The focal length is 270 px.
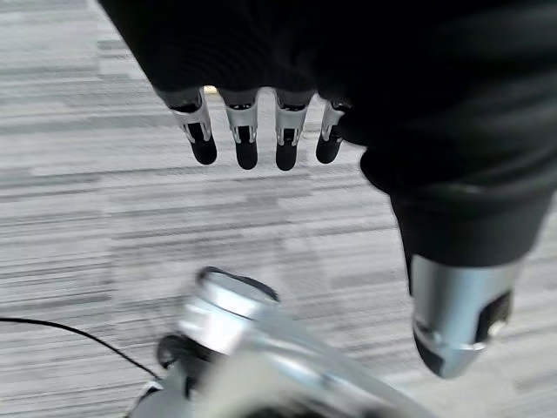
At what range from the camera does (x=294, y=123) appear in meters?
0.164

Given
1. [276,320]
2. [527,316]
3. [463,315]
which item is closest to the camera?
[463,315]

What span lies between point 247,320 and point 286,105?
0.210m

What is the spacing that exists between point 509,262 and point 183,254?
0.587 meters

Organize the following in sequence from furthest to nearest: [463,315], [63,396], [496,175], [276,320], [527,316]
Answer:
[527,316] → [63,396] → [276,320] → [463,315] → [496,175]

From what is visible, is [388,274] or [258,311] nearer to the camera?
[258,311]

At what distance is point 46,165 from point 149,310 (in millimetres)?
368

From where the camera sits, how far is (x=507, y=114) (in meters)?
0.045

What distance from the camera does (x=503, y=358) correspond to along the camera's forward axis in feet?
2.147

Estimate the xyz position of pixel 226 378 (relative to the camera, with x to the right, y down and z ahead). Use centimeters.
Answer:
(-4.7, 12.5, 22.1)

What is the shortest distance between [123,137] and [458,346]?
0.678 metres

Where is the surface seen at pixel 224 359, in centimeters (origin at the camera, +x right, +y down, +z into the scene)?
(-5.4, 12.1, 24.6)

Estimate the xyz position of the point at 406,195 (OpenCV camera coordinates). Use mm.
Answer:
(27, -6, 61)

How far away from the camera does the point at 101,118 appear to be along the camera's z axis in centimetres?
58.1

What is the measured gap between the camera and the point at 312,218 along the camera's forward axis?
2.036ft

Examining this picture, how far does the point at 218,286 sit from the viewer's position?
0.299 meters

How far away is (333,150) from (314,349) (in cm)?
15.8

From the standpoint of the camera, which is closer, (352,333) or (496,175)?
(496,175)

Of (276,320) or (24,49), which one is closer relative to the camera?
(276,320)

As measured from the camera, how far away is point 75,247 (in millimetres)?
561

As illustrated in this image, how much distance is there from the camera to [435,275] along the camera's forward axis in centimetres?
7.0

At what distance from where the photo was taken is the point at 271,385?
211 mm

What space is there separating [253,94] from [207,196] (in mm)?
491
